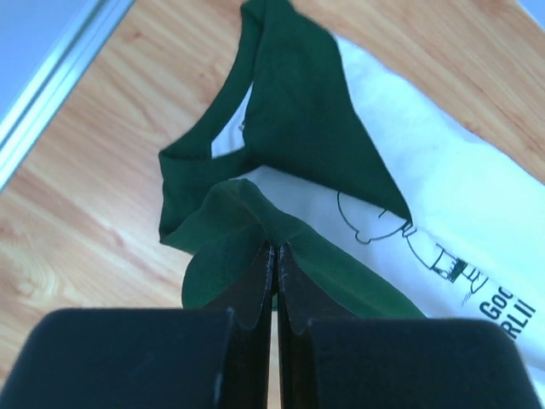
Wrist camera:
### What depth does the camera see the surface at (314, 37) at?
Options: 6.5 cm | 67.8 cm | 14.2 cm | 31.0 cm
31.0 cm

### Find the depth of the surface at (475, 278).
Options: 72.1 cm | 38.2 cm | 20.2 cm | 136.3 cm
38.2 cm

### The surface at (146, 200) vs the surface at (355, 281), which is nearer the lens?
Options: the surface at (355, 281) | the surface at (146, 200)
the surface at (355, 281)

